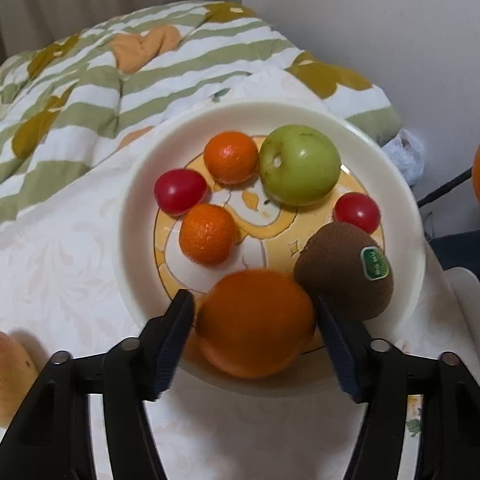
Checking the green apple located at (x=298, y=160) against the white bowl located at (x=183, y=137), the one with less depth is the green apple.
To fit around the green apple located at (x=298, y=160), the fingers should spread 5.1 centimeters.
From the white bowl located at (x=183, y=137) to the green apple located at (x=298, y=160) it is 8.2 centimeters.
